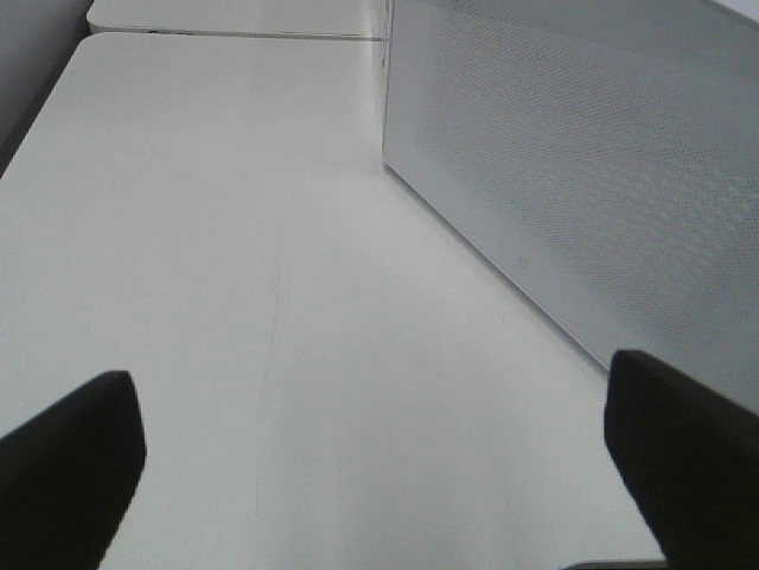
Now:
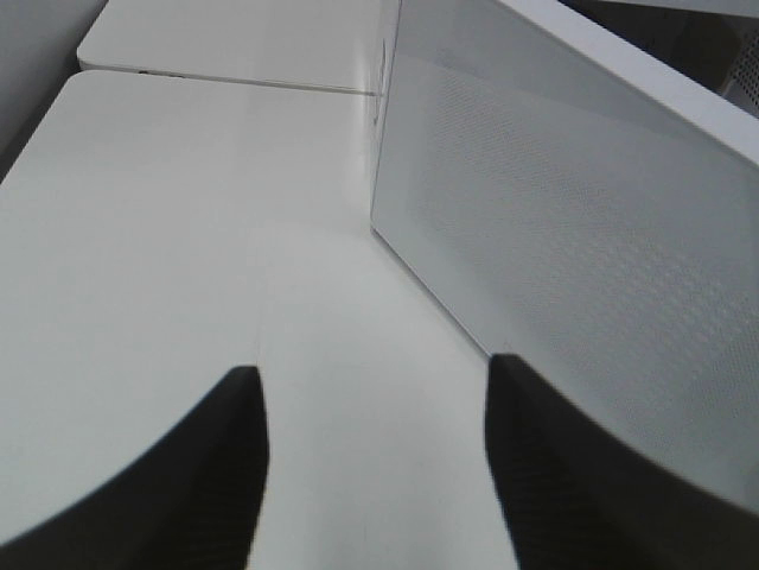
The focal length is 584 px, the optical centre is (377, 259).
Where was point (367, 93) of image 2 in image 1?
[374, 38]
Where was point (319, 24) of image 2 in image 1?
out of view
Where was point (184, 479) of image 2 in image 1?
on the gripper
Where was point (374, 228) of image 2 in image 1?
[386, 164]
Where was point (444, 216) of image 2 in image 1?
[454, 139]
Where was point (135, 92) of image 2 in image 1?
[145, 50]
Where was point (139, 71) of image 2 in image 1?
[148, 31]
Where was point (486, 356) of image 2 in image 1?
[508, 282]
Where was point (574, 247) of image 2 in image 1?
[584, 147]
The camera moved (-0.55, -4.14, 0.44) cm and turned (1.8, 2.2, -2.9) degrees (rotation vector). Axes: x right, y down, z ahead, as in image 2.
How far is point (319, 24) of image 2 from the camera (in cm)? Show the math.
Same point in image 1: out of view, so can't triangulate
Depth ~ 82.0 cm
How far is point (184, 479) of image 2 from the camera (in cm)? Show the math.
Same point in image 1: it moves with the camera, so can't triangulate
Depth ~ 7.8 cm
